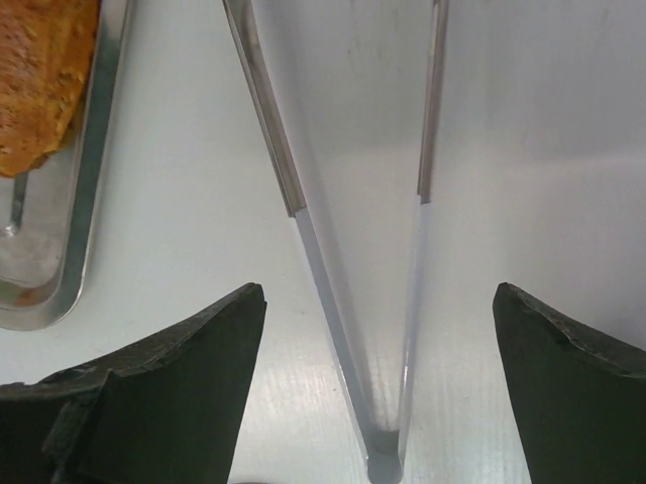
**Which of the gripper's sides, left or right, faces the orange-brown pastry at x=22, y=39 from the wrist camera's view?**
left

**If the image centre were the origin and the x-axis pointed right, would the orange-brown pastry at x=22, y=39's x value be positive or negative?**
negative

